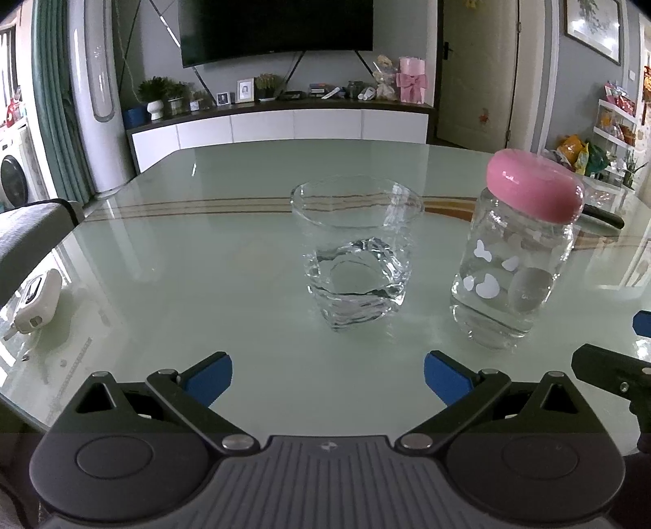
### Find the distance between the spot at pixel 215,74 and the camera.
Close to 1.70 metres.

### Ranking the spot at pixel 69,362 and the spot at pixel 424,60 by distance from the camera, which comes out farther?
The spot at pixel 424,60 is the farther one.

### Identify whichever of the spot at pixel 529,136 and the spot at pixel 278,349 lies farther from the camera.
The spot at pixel 529,136, I'd say.

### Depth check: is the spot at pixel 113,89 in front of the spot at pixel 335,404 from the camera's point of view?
no

